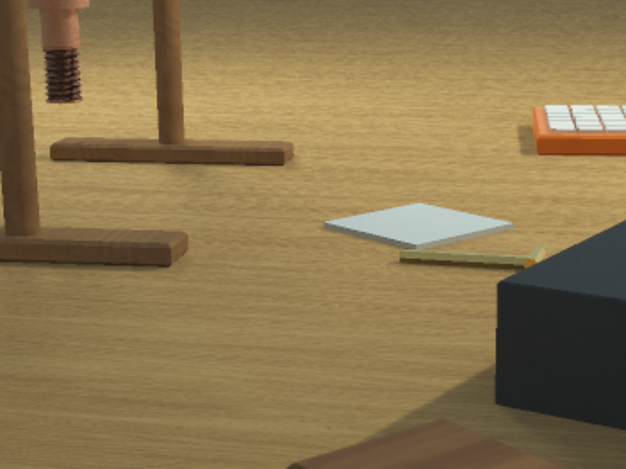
Measured point to point, the bolt located at [59, 27] and the surface at [29, 430] are twelve inches apart.
Measured point to point, the surface at [214, 246] and the surface at [361, 36] are forty-three inches apart.
Measured point to point, the surface at [320, 437] and the surface at [477, 241] are eleven inches apart.
Measured point to point, the surface at [238, 182] and the surface at [329, 457] are twenty-three inches apart.
